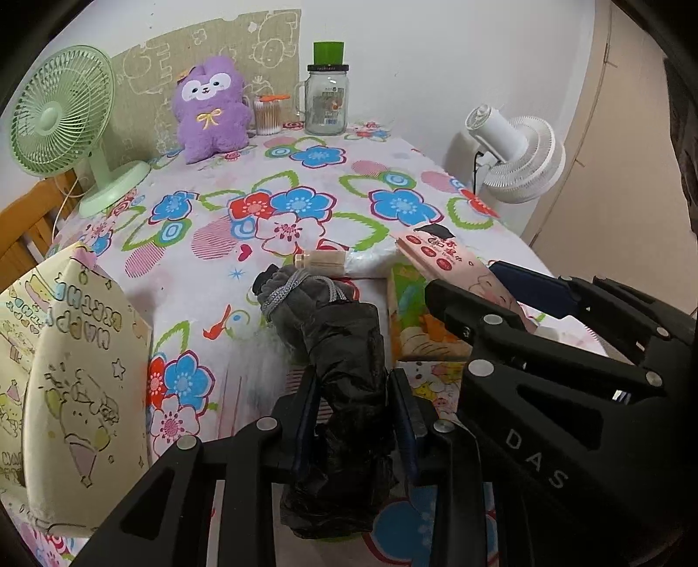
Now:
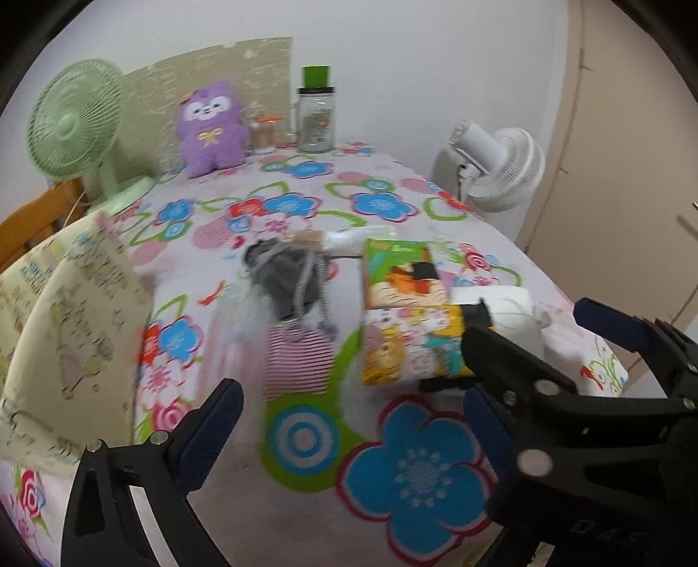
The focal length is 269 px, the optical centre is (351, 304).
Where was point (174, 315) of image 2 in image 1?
[178, 347]
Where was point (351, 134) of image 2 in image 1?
[364, 113]
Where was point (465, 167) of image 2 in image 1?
[482, 154]
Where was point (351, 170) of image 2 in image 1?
[367, 159]
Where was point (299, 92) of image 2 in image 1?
[309, 69]
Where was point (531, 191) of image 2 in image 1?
[549, 186]
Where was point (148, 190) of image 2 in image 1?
[143, 177]
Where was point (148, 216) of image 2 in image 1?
[142, 212]
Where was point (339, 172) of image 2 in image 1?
[353, 161]
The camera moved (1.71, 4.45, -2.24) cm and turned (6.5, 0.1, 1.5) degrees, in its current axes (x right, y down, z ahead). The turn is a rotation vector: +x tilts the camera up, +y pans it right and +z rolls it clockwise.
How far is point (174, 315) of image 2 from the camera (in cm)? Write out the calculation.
Match in image 1: (178, 347)
Lens distortion: too large to triangulate
Estimated depth: about 18.1 cm
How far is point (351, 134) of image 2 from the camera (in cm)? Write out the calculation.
Match in image 1: (364, 113)
Lens distortion: too large to triangulate
Estimated depth: about 59.9 cm
